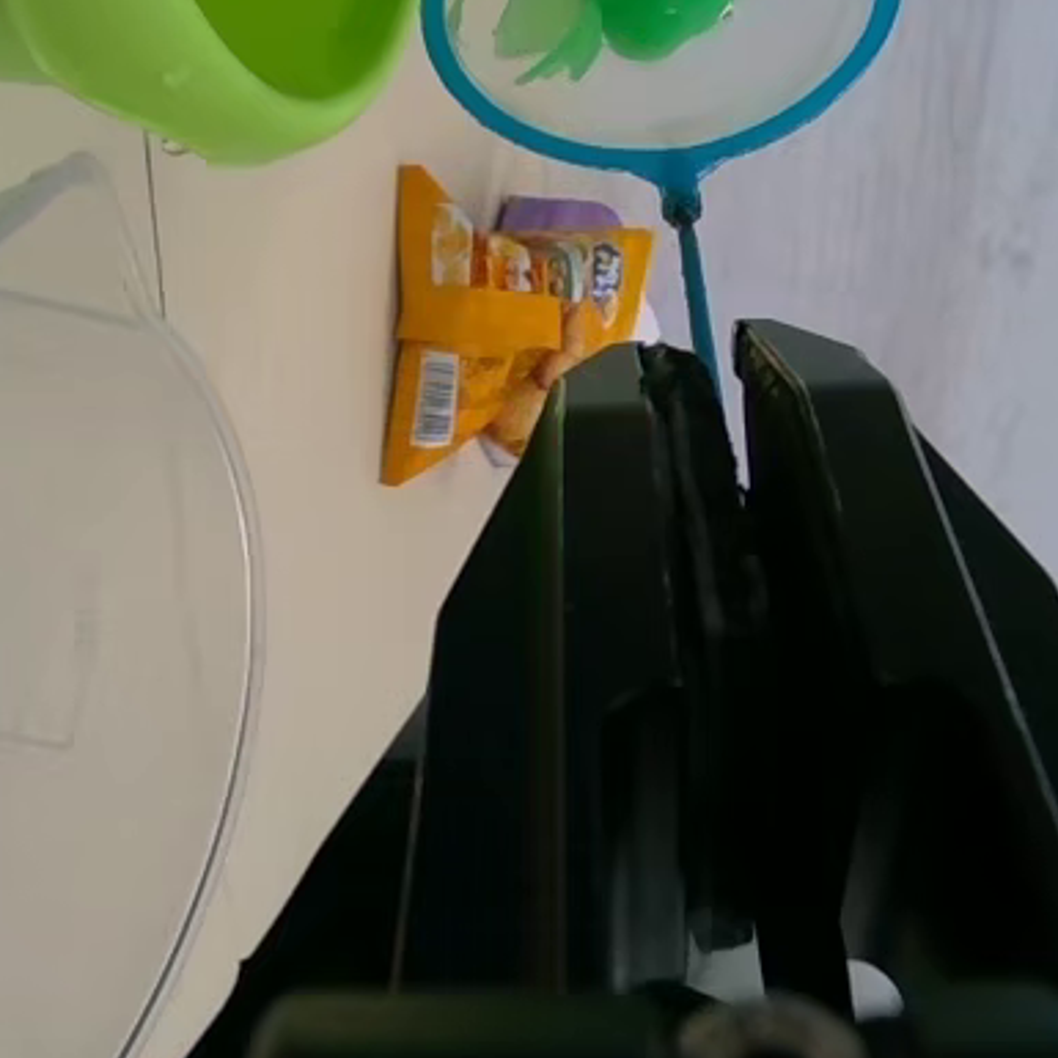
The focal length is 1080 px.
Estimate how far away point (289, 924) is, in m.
0.07
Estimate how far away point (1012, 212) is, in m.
0.69
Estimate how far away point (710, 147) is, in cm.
17.0
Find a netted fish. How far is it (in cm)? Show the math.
Location: (619, 6)
Edge pixels: (507, 4), (732, 4)
Size in the image = 732 - 507 = 225 px
Physical size ~ 3.7 cm
Distance from the camera = focal length * physical size / size in the image = 1080 * 3.7 / 225 = 17.8 cm
